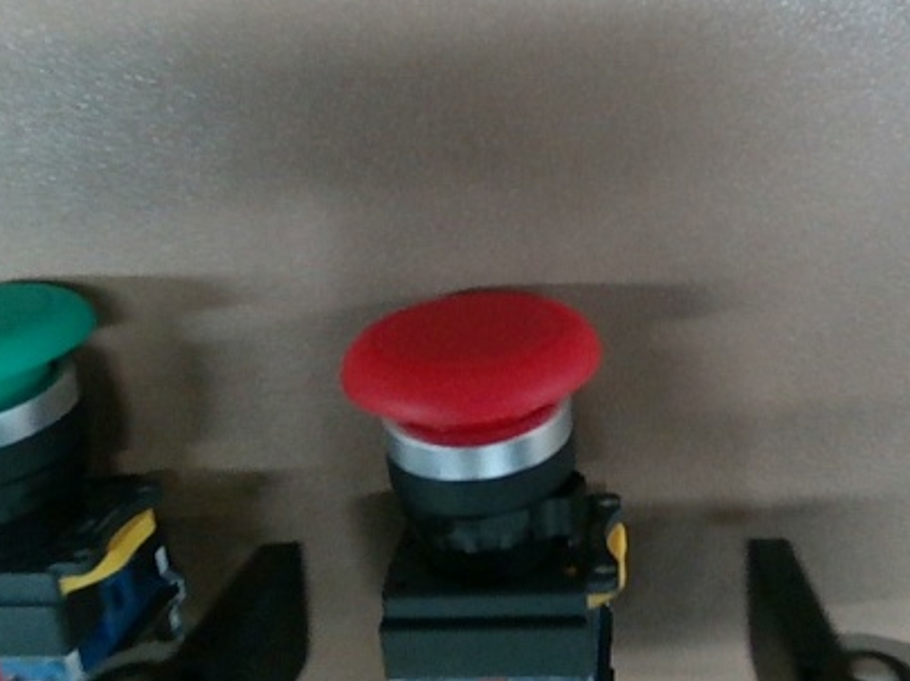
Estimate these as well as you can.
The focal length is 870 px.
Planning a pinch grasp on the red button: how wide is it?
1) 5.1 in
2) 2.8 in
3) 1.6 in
3)
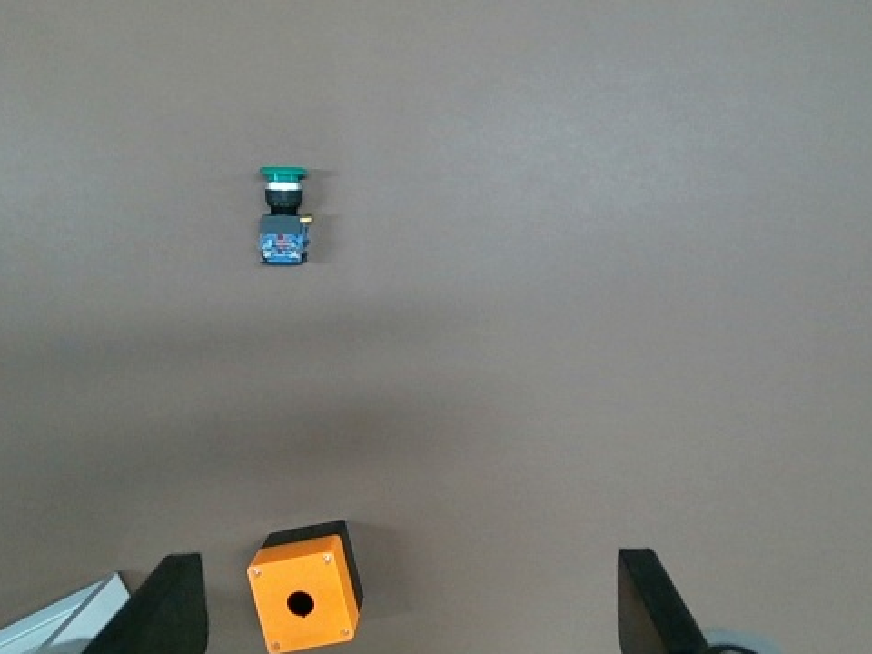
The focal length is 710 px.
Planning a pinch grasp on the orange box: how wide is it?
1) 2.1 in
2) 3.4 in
2)
